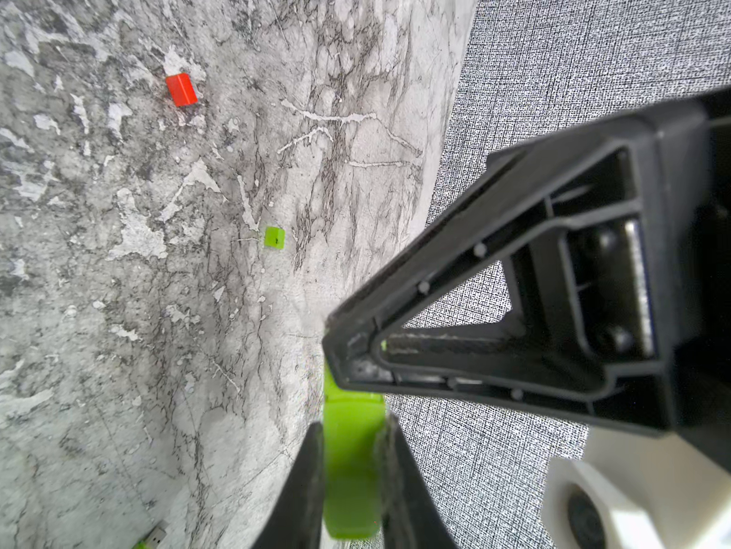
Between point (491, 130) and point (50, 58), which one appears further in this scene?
point (491, 130)

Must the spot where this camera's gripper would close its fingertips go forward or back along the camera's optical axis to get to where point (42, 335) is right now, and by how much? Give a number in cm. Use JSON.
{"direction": "forward", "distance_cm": 7.6}

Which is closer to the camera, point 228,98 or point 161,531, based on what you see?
point 228,98

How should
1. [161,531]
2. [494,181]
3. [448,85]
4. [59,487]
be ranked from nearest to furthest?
[494,181] → [59,487] → [161,531] → [448,85]

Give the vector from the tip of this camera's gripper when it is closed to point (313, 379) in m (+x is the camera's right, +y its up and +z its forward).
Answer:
(-0.067, -0.082, 0.313)

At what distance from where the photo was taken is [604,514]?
0.099 m

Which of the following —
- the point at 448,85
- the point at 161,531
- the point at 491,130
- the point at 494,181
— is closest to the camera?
the point at 494,181

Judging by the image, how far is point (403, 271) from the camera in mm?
77

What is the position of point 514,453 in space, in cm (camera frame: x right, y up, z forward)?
(26.1, -29.3, 55.5)

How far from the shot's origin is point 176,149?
0.693ft

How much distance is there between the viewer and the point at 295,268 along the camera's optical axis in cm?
33.7

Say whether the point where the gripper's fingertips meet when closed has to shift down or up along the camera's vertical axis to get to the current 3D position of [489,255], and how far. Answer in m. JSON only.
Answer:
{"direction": "up", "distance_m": 0.052}

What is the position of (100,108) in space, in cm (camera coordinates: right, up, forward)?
(-15.6, 9.1, 17.2)

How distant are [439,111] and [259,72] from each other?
40.6cm

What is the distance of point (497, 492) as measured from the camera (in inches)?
22.14

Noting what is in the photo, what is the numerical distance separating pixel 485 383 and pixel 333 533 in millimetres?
49

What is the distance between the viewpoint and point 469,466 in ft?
1.919

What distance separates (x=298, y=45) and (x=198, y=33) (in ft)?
0.325

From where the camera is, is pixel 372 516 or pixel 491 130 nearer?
pixel 372 516

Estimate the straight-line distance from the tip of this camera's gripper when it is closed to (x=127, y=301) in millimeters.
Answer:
198

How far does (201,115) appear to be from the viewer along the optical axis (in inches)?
8.67

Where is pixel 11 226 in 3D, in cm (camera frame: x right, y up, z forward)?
(-18.6, 2.3, 15.3)

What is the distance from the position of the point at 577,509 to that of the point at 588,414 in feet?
0.192

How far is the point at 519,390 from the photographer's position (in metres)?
0.079

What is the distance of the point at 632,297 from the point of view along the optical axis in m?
0.064

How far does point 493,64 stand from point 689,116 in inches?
28.02

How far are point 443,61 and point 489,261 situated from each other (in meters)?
0.596
